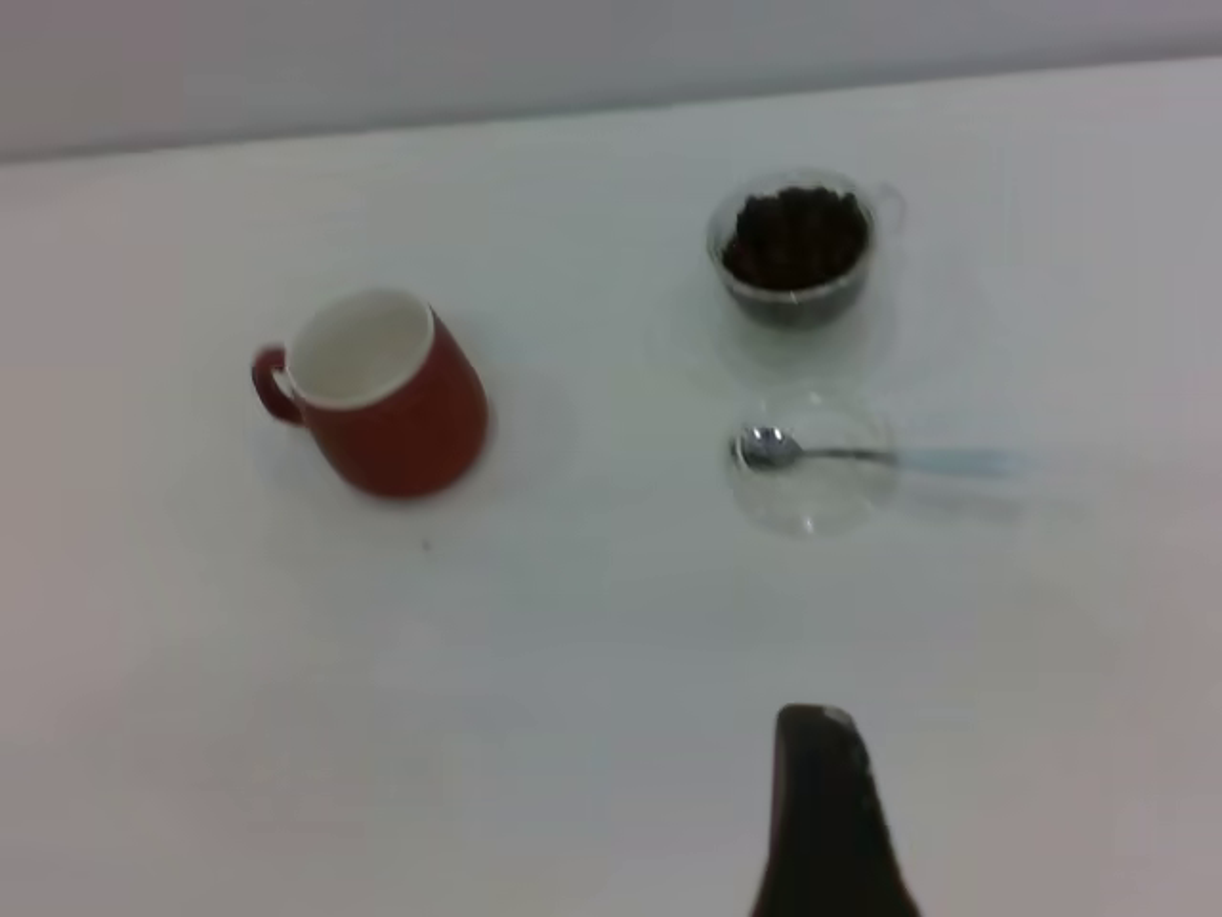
If each half of the frame held a separate inventory, which half's inventory, right or left, would contain the red cup? Format: JSON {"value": "left"}
Which side edge of the image is the red cup not close to, left or right? Format: JSON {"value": "right"}
